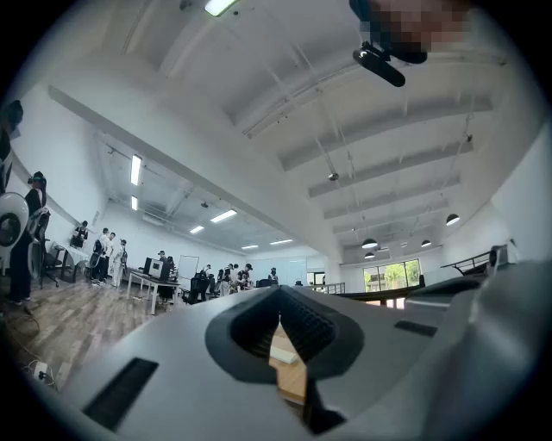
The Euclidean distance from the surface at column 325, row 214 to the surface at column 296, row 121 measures 3.60 m.
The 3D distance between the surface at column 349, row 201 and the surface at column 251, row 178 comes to 3.60 m.
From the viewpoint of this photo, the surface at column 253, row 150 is 2.20 m away.
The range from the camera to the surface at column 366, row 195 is 3.75 m.
